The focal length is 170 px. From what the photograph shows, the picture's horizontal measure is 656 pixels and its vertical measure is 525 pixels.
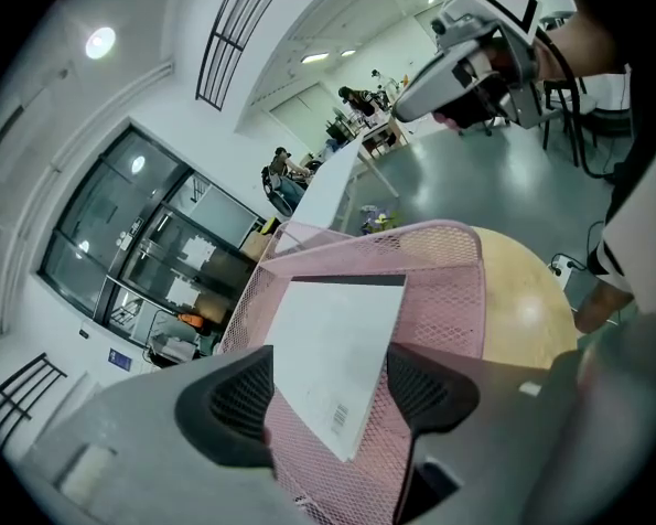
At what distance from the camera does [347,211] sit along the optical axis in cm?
134.8

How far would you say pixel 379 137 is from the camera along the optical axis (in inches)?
92.46

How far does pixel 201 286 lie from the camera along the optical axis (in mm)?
2710

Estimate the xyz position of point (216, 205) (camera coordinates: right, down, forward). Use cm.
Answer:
(-230.7, -118.6, 298.5)

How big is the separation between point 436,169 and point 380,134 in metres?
1.415

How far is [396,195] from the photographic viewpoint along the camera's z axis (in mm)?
1658

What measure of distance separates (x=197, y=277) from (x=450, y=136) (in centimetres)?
455.7

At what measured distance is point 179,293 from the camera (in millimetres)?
2424

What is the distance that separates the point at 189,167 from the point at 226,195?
1026mm

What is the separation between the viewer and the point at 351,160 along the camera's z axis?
1.045 meters

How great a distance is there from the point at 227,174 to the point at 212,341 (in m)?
3.408

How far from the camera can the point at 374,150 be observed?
264.7cm

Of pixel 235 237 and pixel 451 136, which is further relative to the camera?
pixel 235 237

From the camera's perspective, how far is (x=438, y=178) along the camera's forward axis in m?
1.395

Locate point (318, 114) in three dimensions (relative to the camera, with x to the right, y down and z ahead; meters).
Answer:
(-0.320, -4.685, 4.222)

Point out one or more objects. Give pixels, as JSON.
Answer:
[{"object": "organizer", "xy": [445, 306]}]

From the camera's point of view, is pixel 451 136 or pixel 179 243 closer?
pixel 451 136
